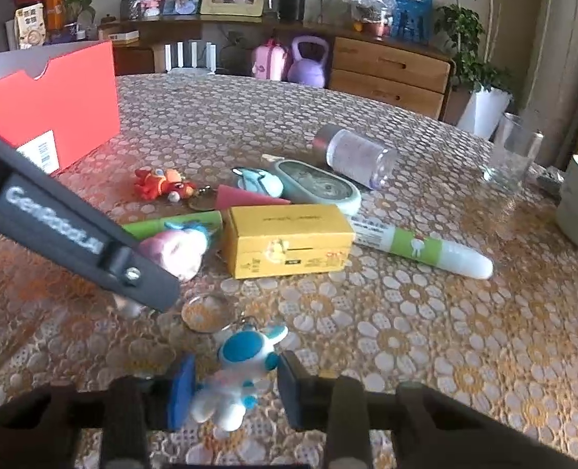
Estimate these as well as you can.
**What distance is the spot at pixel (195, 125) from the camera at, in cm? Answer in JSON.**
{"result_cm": 40.8}

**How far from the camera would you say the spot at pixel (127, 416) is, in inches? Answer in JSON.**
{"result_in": 2.6}

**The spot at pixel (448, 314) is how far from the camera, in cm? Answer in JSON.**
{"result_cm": 22.0}

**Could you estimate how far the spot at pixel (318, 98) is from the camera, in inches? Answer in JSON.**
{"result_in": 21.1}

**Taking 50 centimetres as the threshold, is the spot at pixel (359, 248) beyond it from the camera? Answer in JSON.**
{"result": false}

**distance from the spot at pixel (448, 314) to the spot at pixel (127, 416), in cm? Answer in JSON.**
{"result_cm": 20.3}

